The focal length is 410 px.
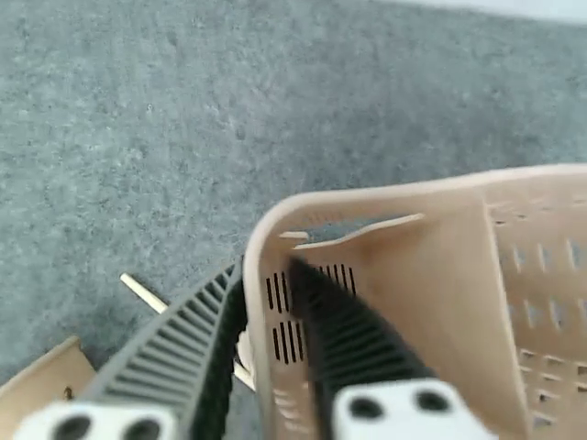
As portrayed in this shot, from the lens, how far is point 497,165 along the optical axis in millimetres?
296

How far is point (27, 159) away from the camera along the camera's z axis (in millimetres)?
266

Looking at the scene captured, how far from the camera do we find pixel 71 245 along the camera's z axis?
0.256 meters

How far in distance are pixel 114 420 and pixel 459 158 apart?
0.281 metres

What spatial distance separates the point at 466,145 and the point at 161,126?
214 mm

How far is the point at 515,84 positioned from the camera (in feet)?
0.987

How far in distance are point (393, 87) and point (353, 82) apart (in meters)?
0.030

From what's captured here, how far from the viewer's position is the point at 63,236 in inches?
10.12

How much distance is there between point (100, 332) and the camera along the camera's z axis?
0.814ft

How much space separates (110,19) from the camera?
0.939 ft

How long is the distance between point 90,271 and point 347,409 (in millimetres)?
224

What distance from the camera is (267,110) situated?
0.289 meters

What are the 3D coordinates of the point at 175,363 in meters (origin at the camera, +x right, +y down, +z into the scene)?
(-0.025, 0.030, 0.089)

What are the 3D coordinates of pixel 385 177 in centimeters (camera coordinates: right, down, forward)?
(6.4, -3.2, 29.1)

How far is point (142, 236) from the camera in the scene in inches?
10.35

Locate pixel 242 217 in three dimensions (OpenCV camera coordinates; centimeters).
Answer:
(-3.4, -0.3, 27.4)

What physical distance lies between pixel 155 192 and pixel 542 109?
279 millimetres

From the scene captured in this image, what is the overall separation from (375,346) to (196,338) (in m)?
0.041
